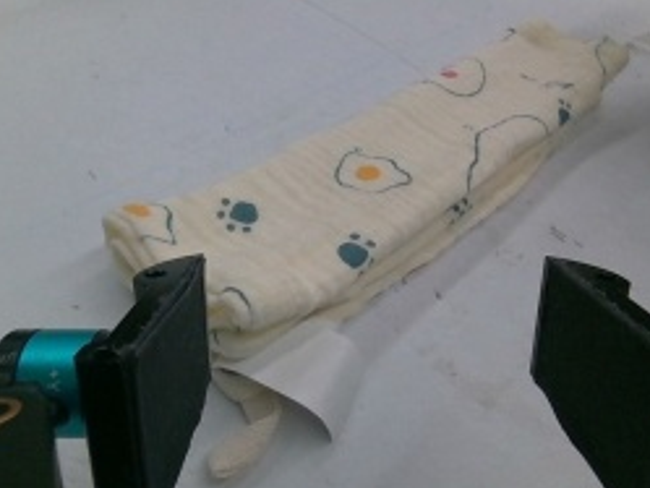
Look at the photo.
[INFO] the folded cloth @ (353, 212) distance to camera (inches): 8
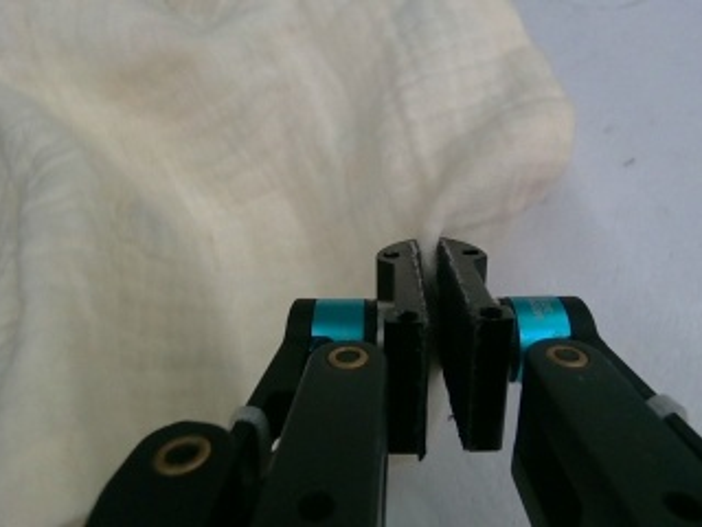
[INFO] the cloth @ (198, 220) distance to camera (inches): 6
